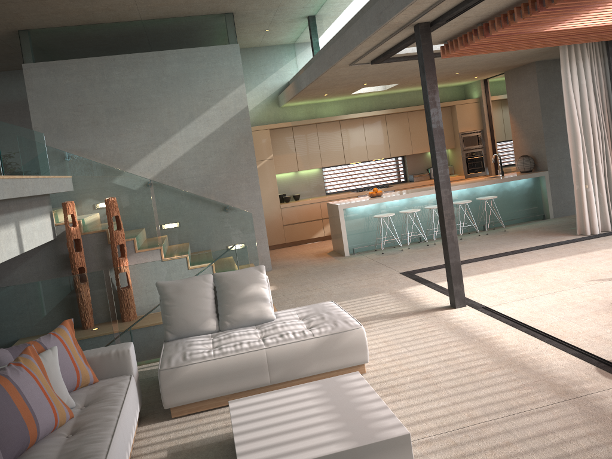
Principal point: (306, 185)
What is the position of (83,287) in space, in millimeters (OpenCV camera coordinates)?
(-2097, 963, 4988)

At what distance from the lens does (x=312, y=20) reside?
9517 millimetres

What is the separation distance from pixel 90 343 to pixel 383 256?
497 centimetres

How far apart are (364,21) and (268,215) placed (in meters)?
5.87

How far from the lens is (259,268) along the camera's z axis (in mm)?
4717

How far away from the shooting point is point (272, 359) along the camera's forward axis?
396 centimetres

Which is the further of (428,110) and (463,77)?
(463,77)

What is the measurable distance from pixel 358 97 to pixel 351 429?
31.2ft

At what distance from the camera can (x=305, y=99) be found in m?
10.6

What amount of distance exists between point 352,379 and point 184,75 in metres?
6.26

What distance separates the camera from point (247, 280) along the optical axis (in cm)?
462

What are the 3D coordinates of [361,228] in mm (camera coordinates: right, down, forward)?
(977, 757, 9333)

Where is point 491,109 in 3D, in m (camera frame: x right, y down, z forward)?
(4.13, -1.68, 11.75)

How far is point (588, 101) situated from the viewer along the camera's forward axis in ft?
26.3

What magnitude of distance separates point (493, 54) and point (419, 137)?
146 inches

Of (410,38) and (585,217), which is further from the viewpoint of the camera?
(585,217)

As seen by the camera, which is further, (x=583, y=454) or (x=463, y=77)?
(x=463, y=77)

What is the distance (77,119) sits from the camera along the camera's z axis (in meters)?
8.17

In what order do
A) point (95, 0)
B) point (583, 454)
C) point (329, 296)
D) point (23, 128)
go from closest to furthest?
point (583, 454) < point (23, 128) < point (329, 296) < point (95, 0)

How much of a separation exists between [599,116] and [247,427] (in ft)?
24.1

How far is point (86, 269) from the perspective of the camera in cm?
691

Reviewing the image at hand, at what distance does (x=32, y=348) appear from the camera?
3212mm

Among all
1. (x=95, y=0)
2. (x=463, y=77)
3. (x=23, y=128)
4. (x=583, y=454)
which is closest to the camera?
(x=583, y=454)
